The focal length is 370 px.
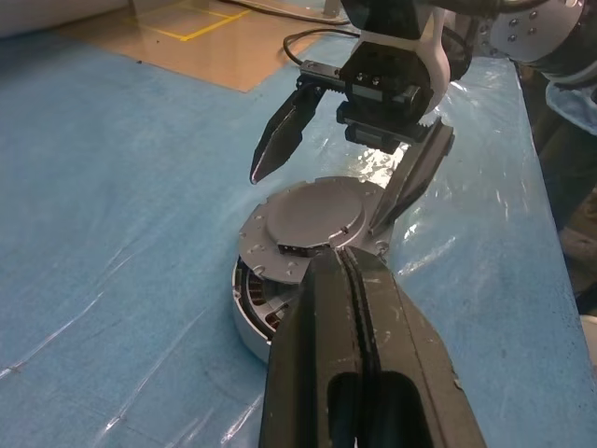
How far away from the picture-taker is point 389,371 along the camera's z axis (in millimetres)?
59

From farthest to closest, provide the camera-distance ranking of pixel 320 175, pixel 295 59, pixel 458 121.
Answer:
pixel 295 59 → pixel 458 121 → pixel 320 175

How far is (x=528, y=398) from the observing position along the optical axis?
20.4 cm

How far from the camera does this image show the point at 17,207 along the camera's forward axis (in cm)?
26.3

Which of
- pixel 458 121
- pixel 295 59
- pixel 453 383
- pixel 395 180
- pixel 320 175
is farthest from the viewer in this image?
pixel 295 59

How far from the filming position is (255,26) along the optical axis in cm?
62.3

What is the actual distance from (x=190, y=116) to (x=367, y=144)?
8.77 inches

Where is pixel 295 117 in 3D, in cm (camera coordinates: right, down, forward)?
(-0.3, -6.6, 22.3)

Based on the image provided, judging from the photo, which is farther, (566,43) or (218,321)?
(566,43)

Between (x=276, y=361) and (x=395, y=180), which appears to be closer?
(x=276, y=361)

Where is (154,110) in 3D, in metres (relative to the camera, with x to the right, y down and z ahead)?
(-0.152, -0.121, 0.382)

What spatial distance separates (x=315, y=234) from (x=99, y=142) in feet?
0.835

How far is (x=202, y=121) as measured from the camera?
37.5 cm

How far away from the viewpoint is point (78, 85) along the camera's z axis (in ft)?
1.342

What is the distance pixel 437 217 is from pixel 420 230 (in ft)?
0.086

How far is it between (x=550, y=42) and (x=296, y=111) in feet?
0.639

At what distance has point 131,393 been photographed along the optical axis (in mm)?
180

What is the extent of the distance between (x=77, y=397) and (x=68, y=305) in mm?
56

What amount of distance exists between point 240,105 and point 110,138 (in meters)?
0.142

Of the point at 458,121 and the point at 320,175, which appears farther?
the point at 458,121

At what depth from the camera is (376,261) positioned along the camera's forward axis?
8.6cm

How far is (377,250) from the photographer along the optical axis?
18.0 cm

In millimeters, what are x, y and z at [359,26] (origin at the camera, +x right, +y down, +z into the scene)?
(33, -112, 204)
